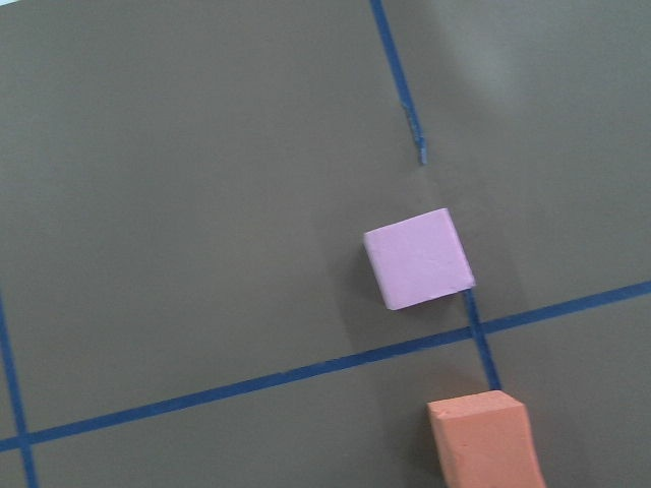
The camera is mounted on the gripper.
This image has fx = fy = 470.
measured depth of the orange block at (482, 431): 0.315 m.
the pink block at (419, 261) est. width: 0.064 m.
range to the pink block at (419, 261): 0.339 m.
